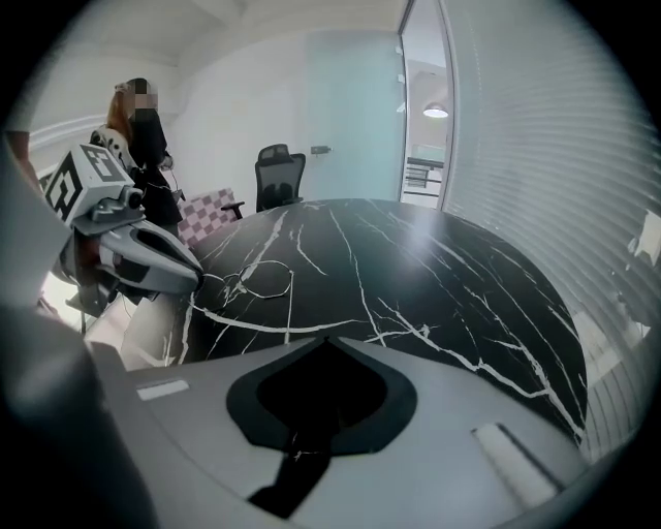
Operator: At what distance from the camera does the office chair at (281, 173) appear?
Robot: 1.312 m
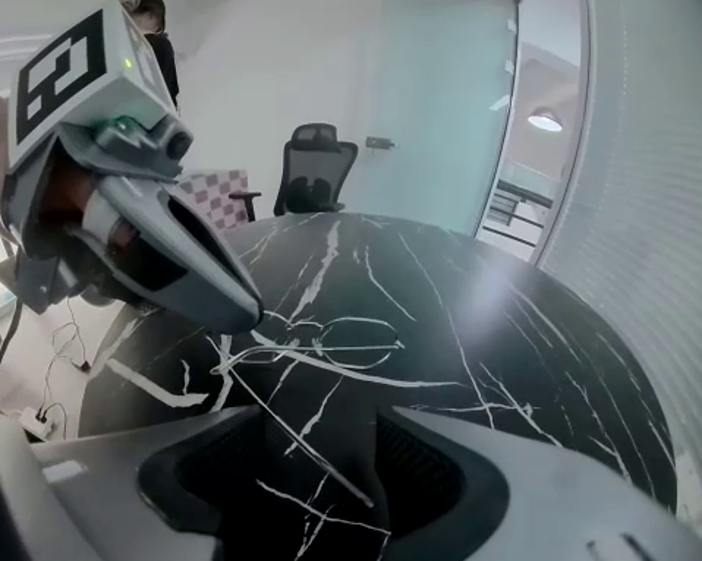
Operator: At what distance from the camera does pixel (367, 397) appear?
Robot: 0.141 m
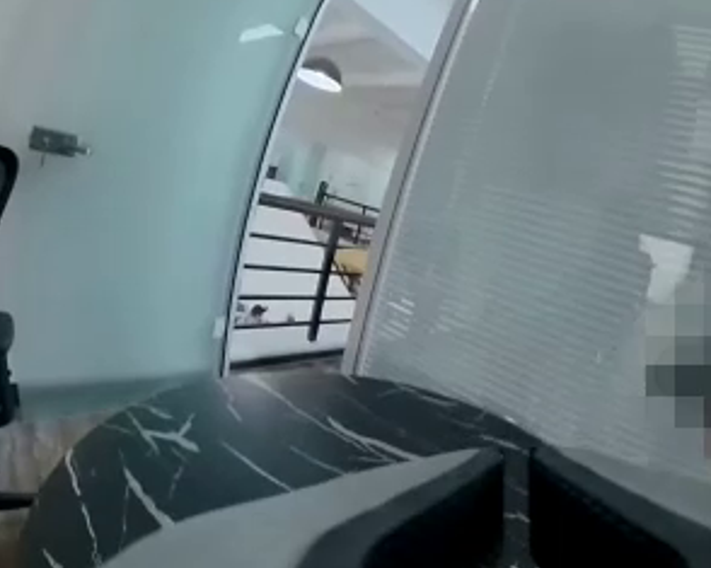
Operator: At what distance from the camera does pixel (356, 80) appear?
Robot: 2.399 m
